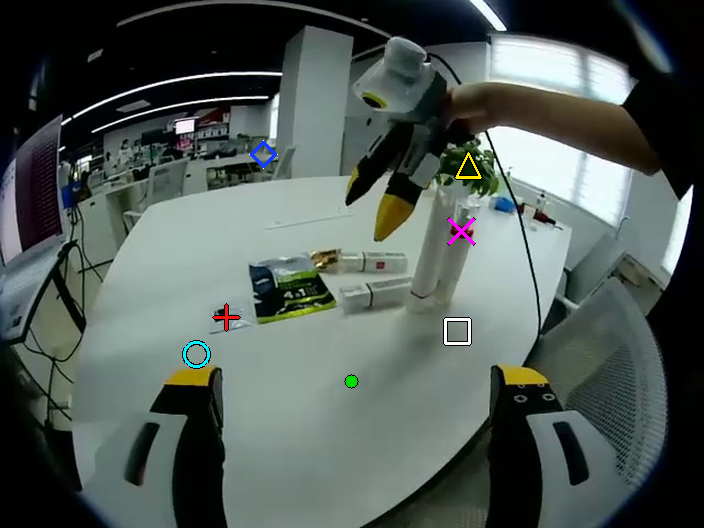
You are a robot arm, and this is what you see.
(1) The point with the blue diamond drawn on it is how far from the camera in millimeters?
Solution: 2778 millimetres.
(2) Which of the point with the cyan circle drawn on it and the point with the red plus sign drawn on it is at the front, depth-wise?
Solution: The point with the cyan circle drawn on it.
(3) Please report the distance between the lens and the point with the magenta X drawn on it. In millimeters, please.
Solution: 296 millimetres.
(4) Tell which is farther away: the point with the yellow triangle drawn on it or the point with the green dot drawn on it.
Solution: The point with the yellow triangle drawn on it.
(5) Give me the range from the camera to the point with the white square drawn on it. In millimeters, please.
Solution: 308 millimetres.
